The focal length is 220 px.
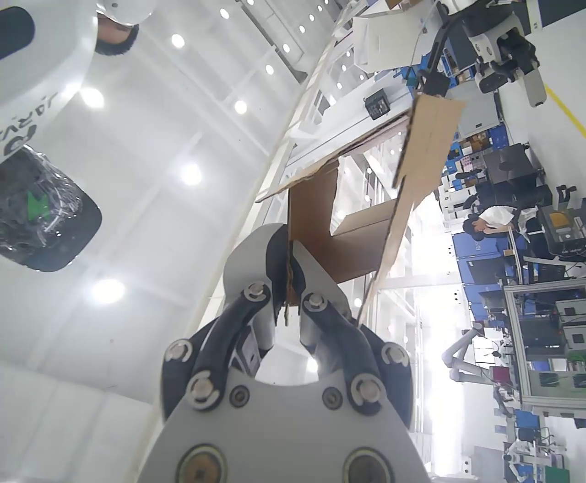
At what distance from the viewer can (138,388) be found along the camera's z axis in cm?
506.6

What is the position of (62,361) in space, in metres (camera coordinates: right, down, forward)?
(-4.769, 2.489, 4.262)

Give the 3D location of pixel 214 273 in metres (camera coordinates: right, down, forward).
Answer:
(-1.987, 0.822, 6.112)

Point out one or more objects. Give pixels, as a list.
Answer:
- carton (313, 221)

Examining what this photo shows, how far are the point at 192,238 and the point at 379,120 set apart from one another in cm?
667.7

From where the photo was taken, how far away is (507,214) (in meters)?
2.415

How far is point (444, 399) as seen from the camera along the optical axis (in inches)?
252.72

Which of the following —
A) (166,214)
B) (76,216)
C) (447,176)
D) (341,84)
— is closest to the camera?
(76,216)

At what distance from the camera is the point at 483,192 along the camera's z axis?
137.71 inches

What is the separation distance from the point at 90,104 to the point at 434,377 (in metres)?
12.192

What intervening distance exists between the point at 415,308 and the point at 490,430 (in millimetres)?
3873

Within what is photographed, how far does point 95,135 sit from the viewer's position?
186.10 inches

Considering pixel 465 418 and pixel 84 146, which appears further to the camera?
pixel 465 418

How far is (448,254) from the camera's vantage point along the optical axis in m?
6.712

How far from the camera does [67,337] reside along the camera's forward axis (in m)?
4.339

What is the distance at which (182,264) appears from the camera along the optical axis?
18.876 ft

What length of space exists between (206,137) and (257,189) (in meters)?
2.135

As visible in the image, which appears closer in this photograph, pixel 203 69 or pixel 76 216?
pixel 76 216
